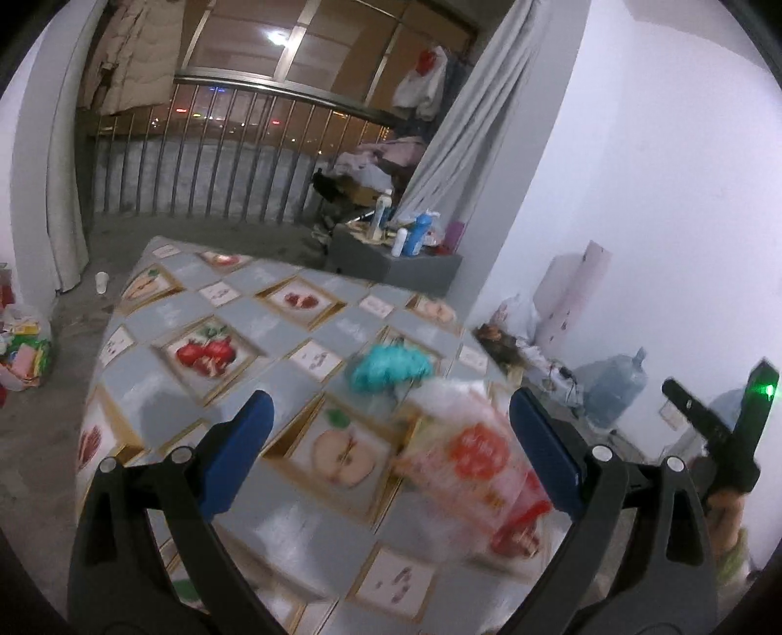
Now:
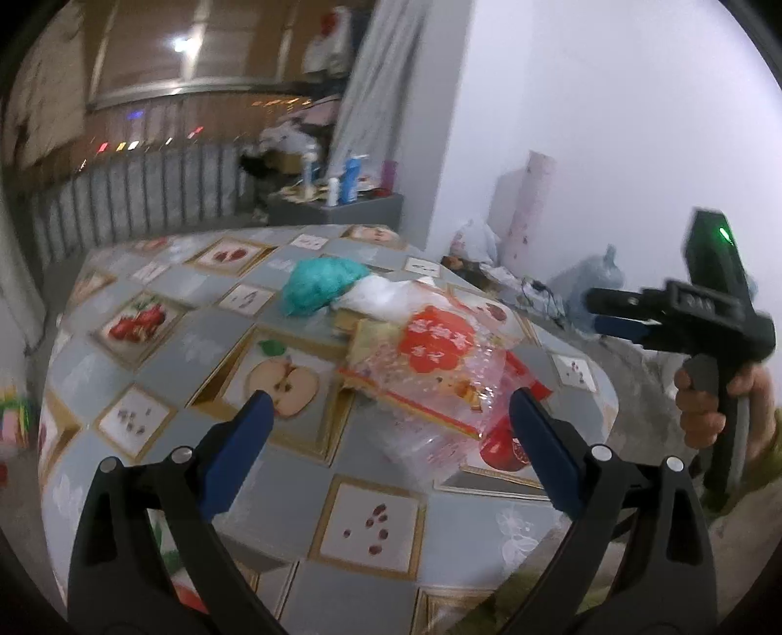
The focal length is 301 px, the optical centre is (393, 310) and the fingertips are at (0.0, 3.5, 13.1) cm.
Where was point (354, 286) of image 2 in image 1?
[420, 385]
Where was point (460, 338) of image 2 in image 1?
[498, 457]
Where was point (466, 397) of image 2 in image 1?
[490, 505]
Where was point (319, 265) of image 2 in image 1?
[392, 354]
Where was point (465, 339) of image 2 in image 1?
[501, 459]
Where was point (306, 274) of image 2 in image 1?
[380, 360]
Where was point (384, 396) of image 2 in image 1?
[429, 490]
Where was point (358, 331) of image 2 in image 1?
[416, 426]
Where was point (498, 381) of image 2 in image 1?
[517, 494]
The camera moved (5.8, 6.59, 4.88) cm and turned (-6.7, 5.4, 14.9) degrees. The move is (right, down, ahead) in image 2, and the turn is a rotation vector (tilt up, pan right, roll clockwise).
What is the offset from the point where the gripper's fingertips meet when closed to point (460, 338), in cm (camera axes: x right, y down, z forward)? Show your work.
Match in image 1: (498, 457)
Lens distortion: too large to triangulate
Estimated depth ≈ 24.7 cm
Right of the camera = (x − centre x) × depth / focal length = (460 − 393) × 24.7 / 301 = 5.5 cm
Down from the camera = (y − centre y) × depth / focal length = (338 − 310) × 24.7 / 301 = 2.3 cm
From the fingertips = (right, down, depth) − fingertips = (5.5, 2.3, 24.7) − (0.0, 3.5, 13.1) = (5.5, -1.2, 11.6) cm
If I closed now, would that point be between the fingertips? no
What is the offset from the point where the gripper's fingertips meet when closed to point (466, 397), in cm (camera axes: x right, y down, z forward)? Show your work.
Match in image 1: (490, 505)
Lens distortion: too large to triangulate
Estimated depth ≈ 21.7 cm
Right of the camera ≈ 5.5 cm
Down from the camera ≈ 6.6 cm
From the fingertips = (right, down, depth) − fingertips = (5.5, 6.6, 21.7) − (0.0, 3.5, 13.1) = (5.5, 3.1, 8.6) cm
If I closed now, would that point be between the fingertips? no
